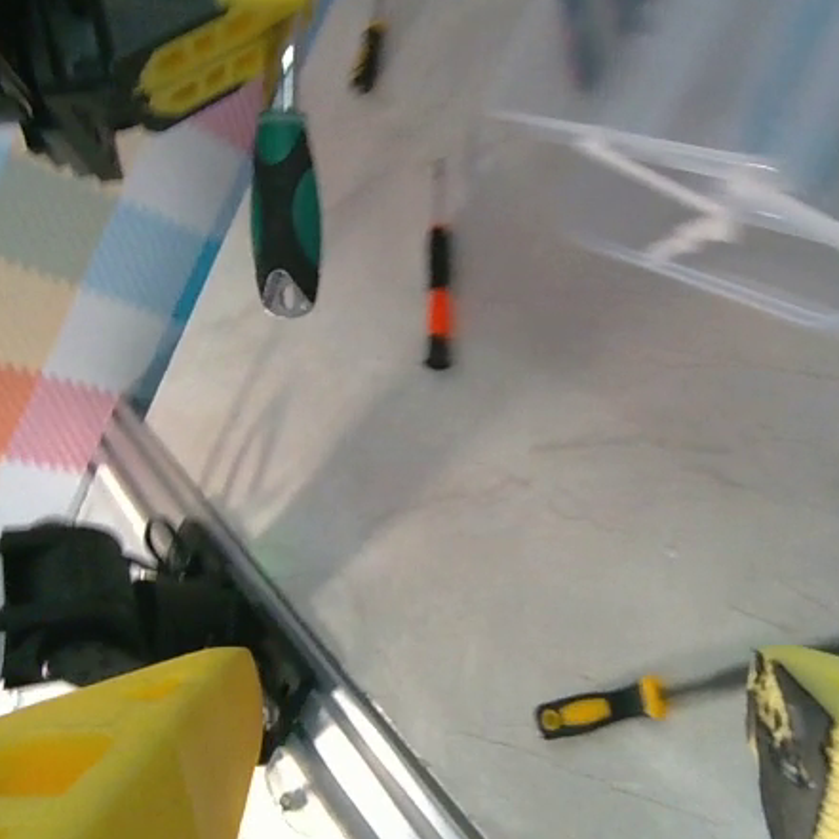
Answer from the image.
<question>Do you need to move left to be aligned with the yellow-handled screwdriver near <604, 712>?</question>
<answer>No.</answer>
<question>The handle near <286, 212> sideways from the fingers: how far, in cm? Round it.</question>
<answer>7 cm to the left.</answer>
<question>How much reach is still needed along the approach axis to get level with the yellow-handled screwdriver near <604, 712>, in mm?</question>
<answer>~153 mm.</answer>
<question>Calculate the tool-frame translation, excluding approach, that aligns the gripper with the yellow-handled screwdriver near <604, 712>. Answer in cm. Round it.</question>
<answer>5 cm to the right; 18 cm down.</answer>
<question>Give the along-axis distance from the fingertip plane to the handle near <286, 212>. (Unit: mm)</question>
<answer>~172 mm.</answer>
